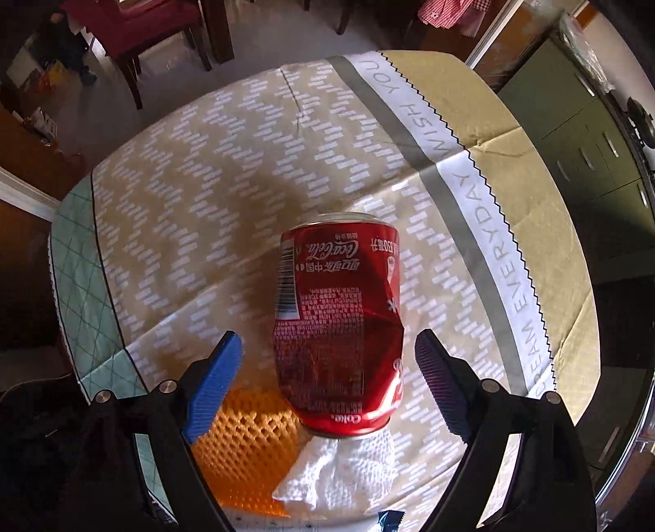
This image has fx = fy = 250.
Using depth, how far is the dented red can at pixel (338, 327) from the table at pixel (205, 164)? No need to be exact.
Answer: about 15cm
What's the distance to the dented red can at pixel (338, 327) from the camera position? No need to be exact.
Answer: about 11cm
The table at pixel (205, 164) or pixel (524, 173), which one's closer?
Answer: the table at pixel (205, 164)
